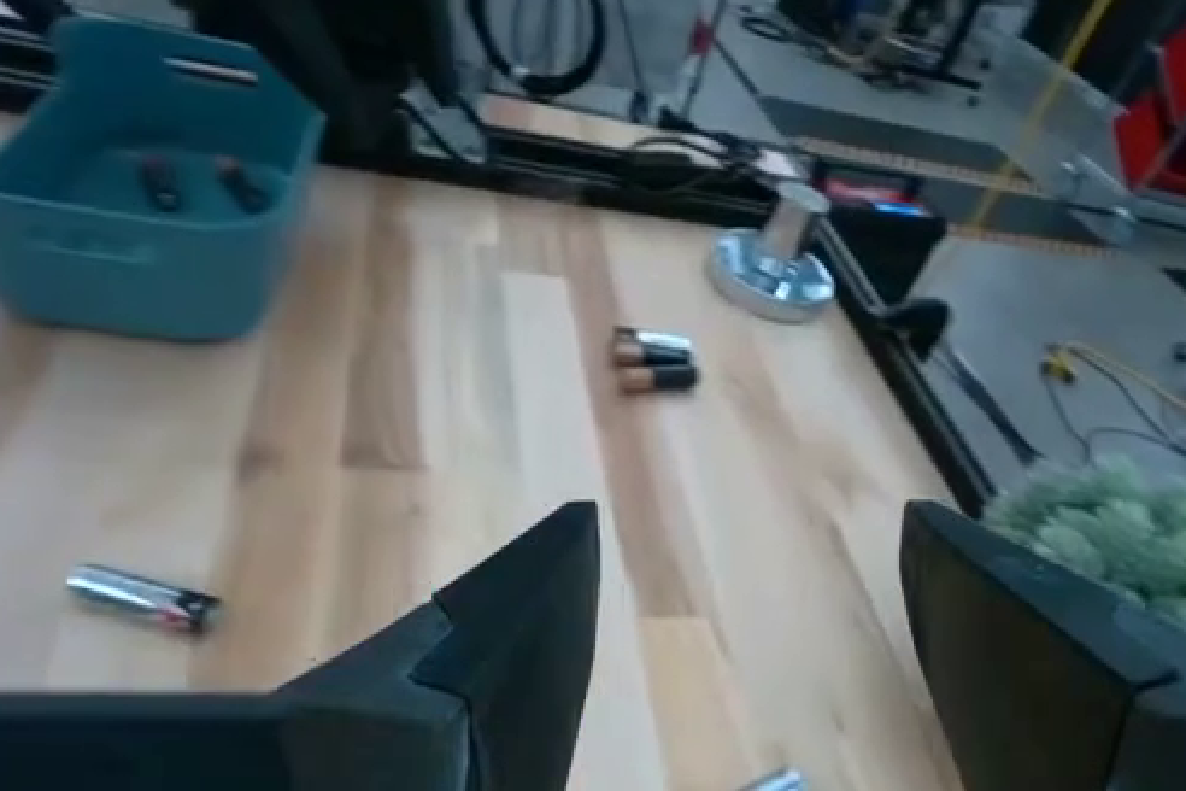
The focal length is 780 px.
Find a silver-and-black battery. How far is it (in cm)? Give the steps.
Position in the image: (150, 601)
Endpoints: (69, 579), (213, 618)
Apparent span = sqrt((213 - 69)^2 + (618 - 579)^2) = 149 px
Physical span: about 5.3 cm
Depth = focal length * physical span / apparent span = 780 * 5.3 / 149 = 27.7 cm
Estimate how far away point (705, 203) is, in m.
0.657
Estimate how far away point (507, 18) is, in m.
1.378
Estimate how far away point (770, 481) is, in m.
0.455
